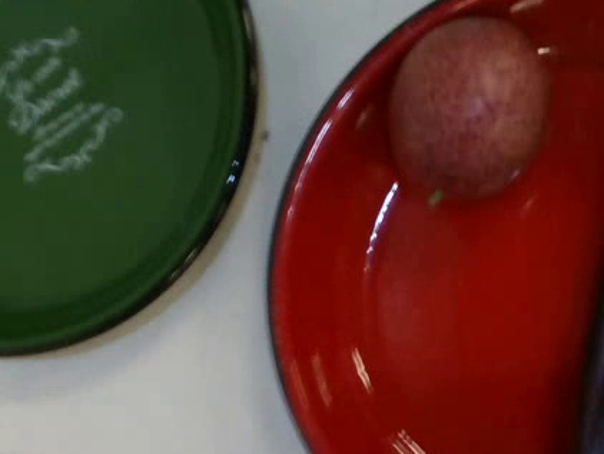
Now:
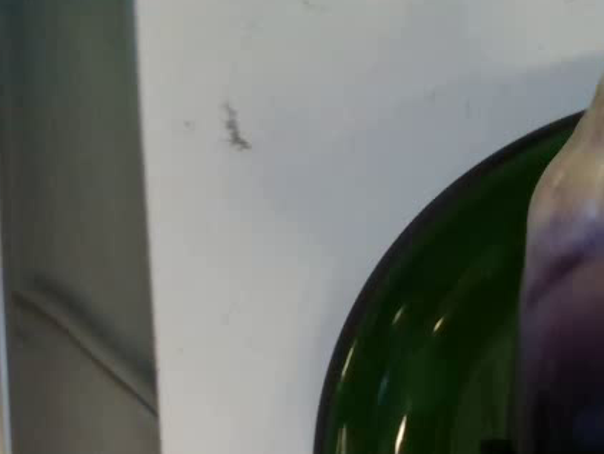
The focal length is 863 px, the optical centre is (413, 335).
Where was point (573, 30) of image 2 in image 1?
out of view
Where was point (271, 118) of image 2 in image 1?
out of view
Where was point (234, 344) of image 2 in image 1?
out of view
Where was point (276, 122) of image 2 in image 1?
out of view
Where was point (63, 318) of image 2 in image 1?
out of view
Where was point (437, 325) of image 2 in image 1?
out of view
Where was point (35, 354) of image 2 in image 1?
out of view
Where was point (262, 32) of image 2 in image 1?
out of view
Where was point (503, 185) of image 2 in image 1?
out of view
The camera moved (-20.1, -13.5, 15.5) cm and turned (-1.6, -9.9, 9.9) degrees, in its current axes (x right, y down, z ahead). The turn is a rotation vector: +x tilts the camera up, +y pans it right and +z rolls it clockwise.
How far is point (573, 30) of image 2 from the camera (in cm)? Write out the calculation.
Same point in image 1: out of view, so can't triangulate
Estimated depth ≈ 27.5 cm
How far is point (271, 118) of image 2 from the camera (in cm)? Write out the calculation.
Same point in image 1: out of view, so can't triangulate
Estimated depth ≈ 31.1 cm
